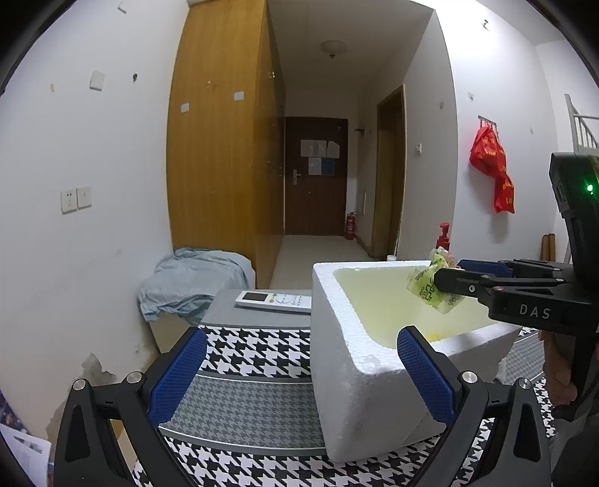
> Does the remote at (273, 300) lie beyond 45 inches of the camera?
no
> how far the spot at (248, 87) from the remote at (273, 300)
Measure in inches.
50.9 inches
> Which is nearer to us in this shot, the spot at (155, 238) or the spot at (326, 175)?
the spot at (155, 238)
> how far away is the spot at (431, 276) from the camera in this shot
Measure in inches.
6.6 inches
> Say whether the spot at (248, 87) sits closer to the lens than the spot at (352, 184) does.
yes
